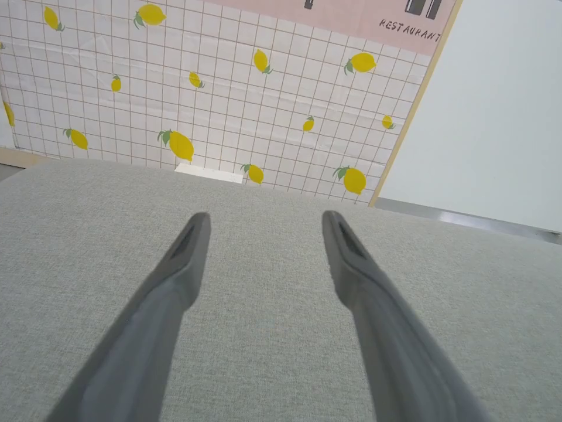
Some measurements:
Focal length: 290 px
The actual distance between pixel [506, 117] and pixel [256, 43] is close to 946 millimeters.
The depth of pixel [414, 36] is 773 millimeters.
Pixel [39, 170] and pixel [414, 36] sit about 907 millimeters from each other.
